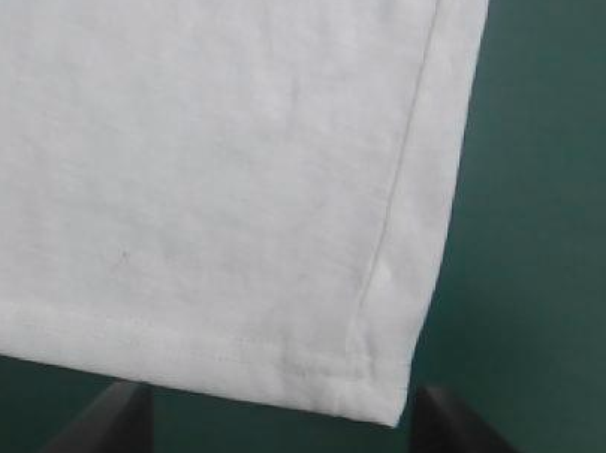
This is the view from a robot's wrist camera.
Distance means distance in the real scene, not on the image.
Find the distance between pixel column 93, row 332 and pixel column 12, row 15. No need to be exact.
~11 cm

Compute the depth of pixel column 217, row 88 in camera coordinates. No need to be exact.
~23 cm

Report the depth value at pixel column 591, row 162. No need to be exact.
~22 cm

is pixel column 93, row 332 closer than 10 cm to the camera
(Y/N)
N

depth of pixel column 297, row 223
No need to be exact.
~23 cm

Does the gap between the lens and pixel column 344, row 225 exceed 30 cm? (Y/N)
N

